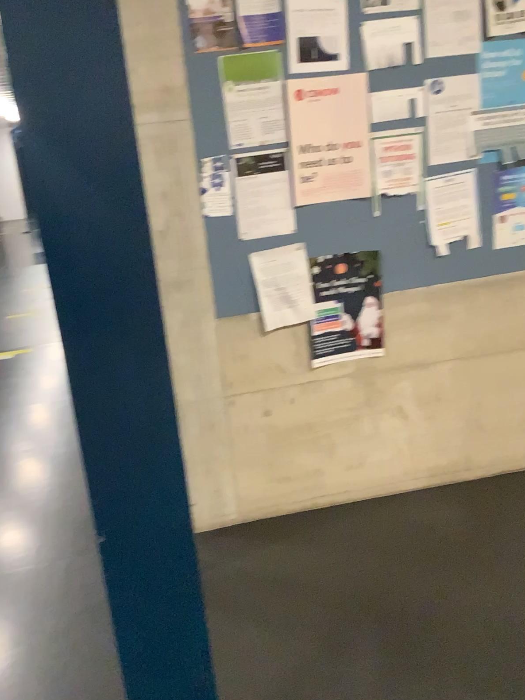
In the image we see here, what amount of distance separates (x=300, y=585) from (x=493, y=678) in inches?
27.1

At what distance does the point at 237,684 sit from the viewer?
199 cm

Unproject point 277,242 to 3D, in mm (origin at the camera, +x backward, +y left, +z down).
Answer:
(-2569, -54, -388)

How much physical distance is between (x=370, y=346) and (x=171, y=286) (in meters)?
0.81

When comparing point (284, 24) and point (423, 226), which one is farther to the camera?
point (423, 226)

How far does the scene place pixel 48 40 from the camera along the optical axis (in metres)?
0.97

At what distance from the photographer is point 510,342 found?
9.39ft

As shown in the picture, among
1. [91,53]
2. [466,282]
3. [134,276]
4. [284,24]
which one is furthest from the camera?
[466,282]

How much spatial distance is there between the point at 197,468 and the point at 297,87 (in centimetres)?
144

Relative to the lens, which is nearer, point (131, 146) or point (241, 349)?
point (131, 146)

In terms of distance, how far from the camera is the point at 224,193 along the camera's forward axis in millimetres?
2494

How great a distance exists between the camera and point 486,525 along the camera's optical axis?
8.64 ft

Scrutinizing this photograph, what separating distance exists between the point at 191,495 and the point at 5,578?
751mm

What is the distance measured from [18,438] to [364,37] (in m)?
2.74

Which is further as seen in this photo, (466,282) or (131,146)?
(466,282)

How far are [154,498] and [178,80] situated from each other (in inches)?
65.0

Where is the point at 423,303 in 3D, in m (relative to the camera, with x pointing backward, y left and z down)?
(-2.75, -0.62, -0.18)

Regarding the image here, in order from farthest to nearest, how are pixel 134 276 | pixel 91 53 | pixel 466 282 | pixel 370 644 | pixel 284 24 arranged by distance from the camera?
1. pixel 466 282
2. pixel 284 24
3. pixel 370 644
4. pixel 134 276
5. pixel 91 53

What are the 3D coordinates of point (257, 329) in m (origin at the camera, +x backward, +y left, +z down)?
(-2.64, 0.02, -0.08)

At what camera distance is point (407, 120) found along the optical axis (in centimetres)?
255

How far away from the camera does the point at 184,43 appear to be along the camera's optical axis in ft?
7.68

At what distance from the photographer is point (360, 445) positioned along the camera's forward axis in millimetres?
2861

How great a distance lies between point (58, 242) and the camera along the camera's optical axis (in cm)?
103
